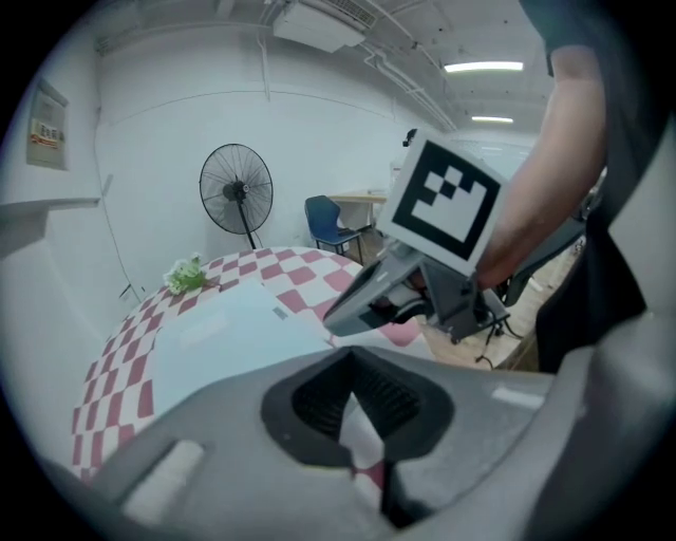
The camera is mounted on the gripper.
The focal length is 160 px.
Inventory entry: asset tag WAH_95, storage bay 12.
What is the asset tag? WAH_95
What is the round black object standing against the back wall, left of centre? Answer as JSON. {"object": "fan"}
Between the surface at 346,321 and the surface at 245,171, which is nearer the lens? The surface at 346,321.
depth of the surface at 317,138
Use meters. ~1.677 m.
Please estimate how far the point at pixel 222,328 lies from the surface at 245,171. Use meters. ~1.447 m.
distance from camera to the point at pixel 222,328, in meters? ~0.201 m.
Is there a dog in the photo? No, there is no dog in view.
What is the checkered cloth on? The checkered cloth is on the table.
